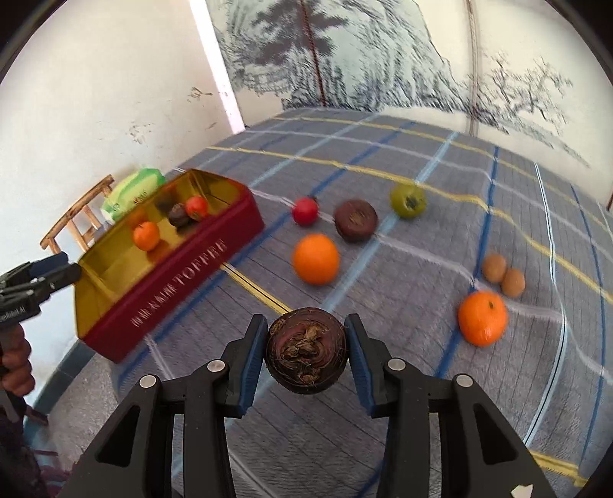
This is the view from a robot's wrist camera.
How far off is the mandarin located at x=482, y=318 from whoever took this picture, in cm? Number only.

11.9

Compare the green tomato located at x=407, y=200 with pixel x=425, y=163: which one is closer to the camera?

green tomato located at x=407, y=200

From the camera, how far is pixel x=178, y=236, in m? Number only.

0.281

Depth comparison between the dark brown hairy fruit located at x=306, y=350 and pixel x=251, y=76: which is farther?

pixel x=251, y=76

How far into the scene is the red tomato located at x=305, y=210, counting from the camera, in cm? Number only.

23.3

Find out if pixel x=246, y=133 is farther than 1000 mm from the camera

no

